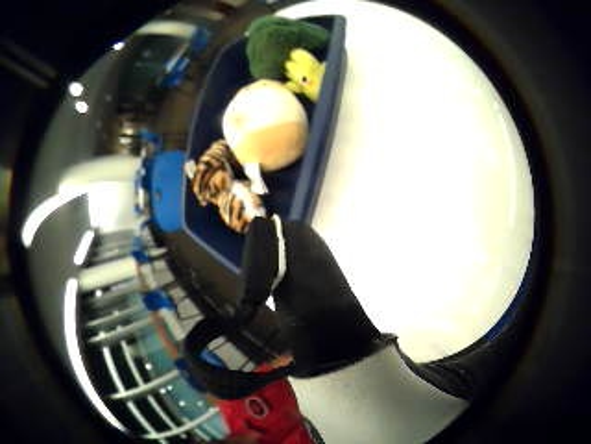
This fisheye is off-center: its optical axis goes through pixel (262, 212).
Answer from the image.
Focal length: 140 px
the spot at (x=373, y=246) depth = 17.6 cm
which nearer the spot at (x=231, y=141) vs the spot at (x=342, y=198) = the spot at (x=231, y=141)
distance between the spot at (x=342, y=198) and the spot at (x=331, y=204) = 1.9 cm
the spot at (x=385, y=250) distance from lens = 16.7 cm
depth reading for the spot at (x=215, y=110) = 22.5 cm
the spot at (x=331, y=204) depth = 20.8 cm
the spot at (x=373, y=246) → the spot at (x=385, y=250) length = 1.9 cm
